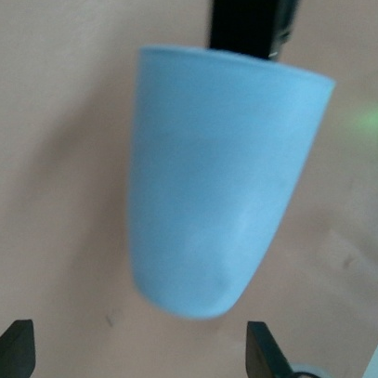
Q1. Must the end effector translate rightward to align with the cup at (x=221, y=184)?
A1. yes

